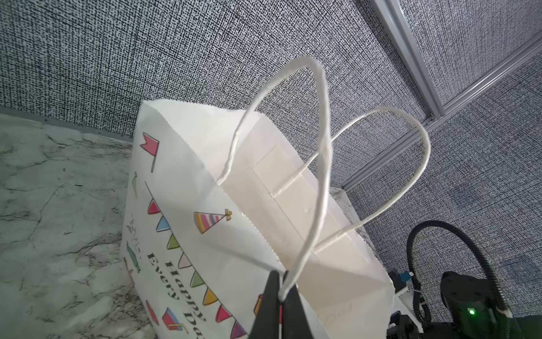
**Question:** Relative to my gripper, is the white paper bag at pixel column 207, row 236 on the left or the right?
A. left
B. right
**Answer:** A

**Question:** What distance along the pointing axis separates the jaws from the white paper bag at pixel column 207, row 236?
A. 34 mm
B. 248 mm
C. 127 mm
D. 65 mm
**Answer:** A

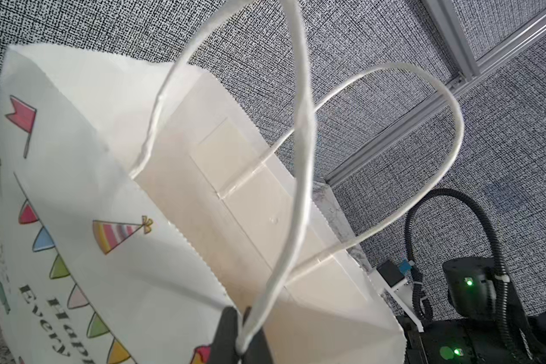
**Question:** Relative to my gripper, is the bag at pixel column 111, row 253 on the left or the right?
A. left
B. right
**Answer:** A

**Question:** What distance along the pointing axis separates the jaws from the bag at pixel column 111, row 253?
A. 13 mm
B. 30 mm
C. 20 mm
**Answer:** B

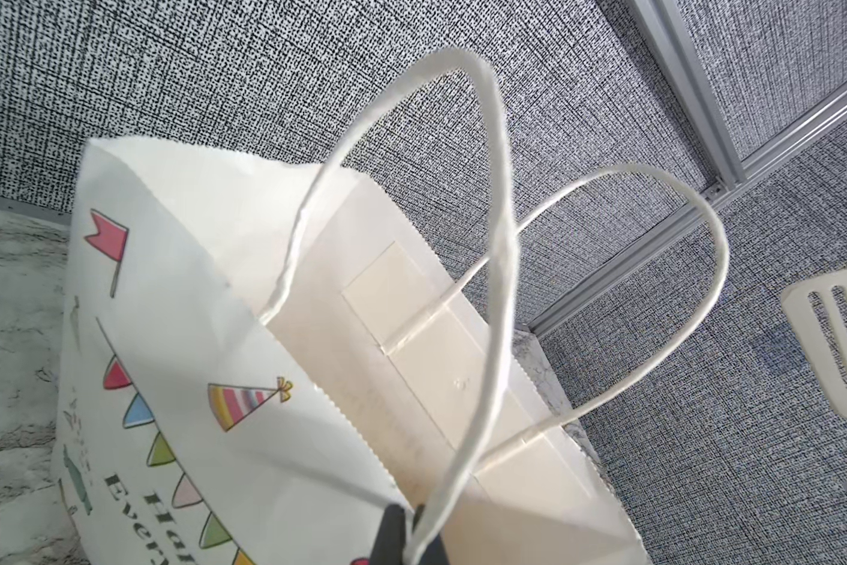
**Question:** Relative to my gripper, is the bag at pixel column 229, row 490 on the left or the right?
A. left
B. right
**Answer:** A

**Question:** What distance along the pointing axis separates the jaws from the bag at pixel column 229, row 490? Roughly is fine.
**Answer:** 22 mm

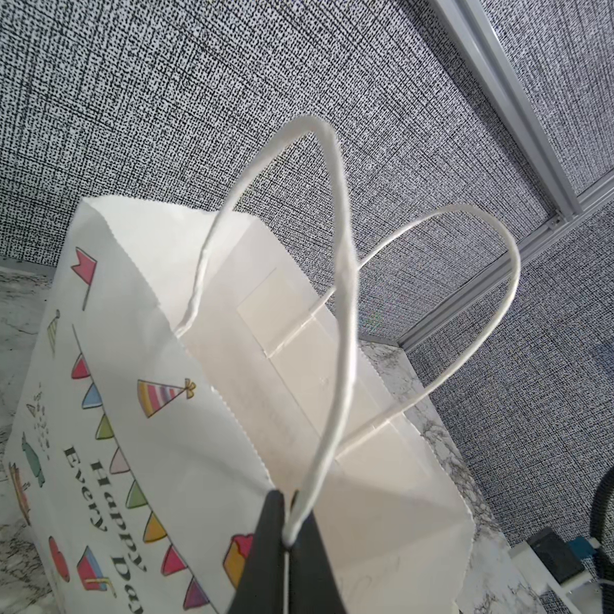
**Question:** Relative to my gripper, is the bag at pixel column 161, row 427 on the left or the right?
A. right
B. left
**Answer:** B

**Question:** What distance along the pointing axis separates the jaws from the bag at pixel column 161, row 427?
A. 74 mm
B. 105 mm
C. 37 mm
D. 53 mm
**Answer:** C

